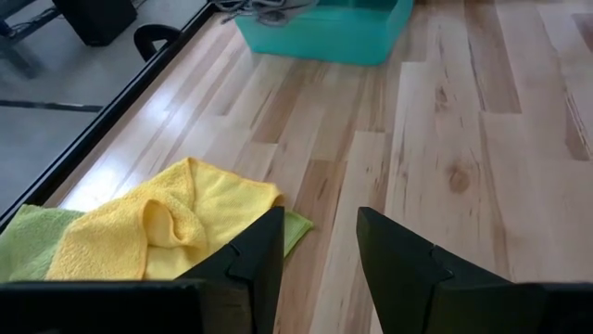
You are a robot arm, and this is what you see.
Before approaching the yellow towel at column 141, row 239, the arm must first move 6.1 in left and 3.9 in down.
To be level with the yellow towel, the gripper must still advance 5.5 in.
